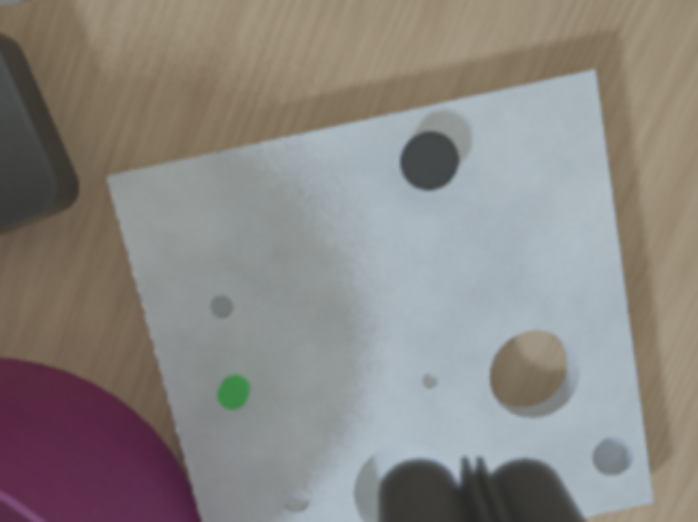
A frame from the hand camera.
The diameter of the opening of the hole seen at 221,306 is 0.010 meters.
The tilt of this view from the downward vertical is 6 degrees.
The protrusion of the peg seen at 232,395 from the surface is 0.010 meters.
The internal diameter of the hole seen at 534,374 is 0.039 meters.
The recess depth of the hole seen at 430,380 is 0.003 meters.
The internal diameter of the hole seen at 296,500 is 0.011 meters.
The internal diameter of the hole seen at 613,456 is 0.019 meters.
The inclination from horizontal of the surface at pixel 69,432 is 90 degrees.
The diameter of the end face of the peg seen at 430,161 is 0.023 meters.
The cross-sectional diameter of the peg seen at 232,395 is 0.013 meters.
